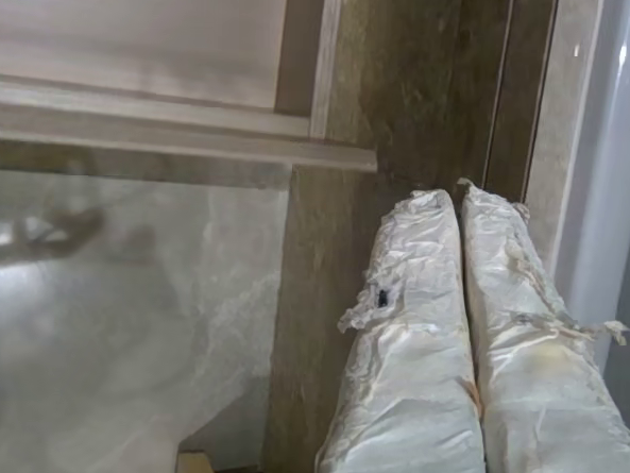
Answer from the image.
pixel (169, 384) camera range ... 1091 millimeters.
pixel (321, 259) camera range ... 964 millimeters.
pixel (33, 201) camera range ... 957 millimeters.
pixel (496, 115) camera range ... 588 millimeters.
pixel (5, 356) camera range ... 990 millimeters.
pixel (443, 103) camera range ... 670 millimeters.
